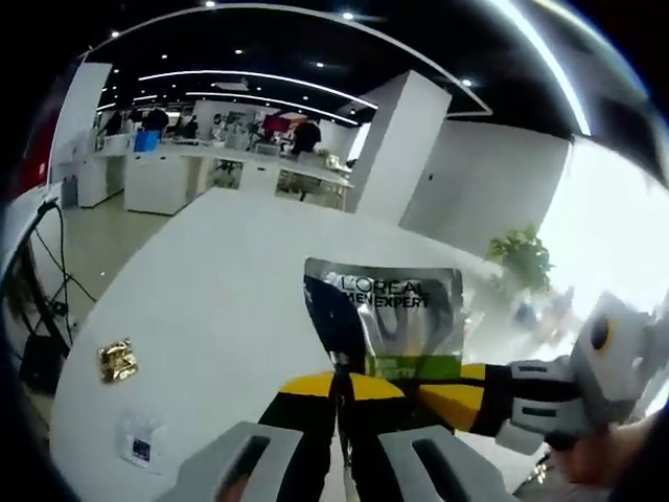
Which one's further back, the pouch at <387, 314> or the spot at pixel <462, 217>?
the spot at pixel <462, 217>
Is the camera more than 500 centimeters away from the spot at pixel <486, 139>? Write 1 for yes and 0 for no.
0
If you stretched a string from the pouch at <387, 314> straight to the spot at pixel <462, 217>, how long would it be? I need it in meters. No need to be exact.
2.92 meters
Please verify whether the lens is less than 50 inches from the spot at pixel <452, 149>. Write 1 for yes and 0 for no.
0
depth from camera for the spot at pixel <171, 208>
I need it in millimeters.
1908 millimeters
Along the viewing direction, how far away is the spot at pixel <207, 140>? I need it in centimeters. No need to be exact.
370 centimeters
